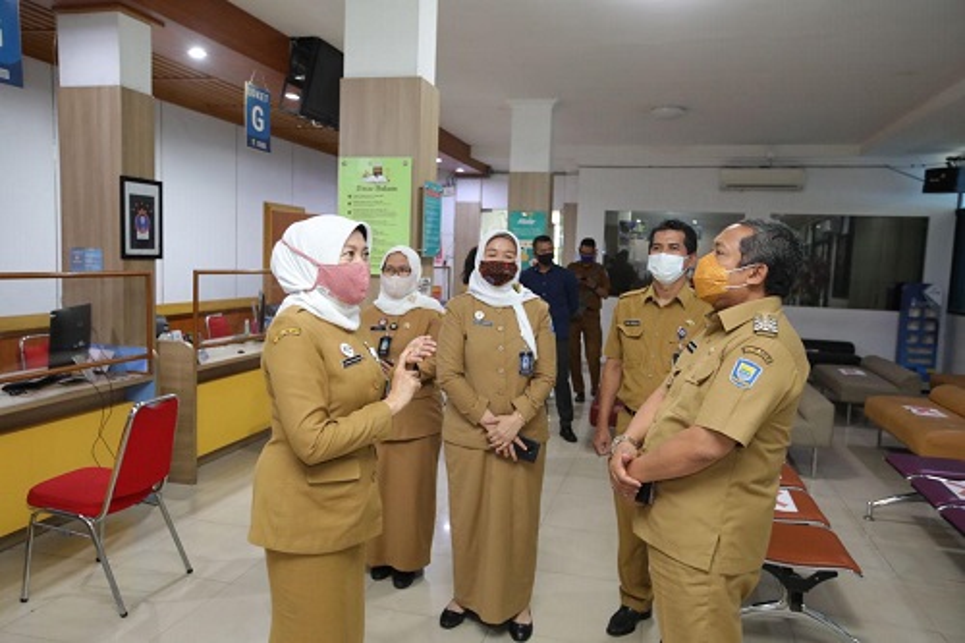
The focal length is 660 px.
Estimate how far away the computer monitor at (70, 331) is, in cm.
361.3
